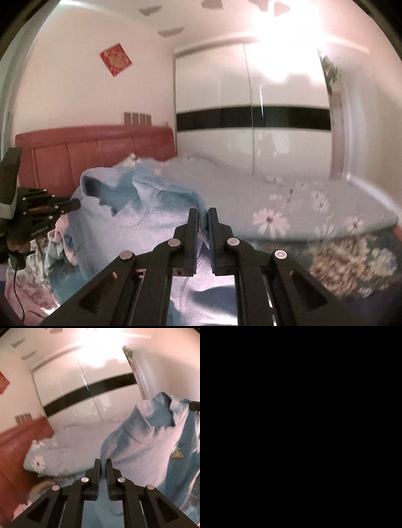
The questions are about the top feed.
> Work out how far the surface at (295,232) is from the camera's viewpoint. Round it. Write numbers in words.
fifty-two centimetres
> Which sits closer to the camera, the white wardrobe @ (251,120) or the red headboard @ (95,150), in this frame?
the red headboard
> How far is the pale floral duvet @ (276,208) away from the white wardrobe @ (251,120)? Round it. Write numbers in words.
one hundred twenty-five centimetres
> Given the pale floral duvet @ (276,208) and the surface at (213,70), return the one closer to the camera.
the pale floral duvet @ (276,208)
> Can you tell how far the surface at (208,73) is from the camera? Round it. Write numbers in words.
one hundred eighty-three centimetres
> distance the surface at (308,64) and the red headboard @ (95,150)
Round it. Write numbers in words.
two hundred forty-five centimetres
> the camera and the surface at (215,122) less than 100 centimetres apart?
no
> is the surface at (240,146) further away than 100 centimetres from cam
yes
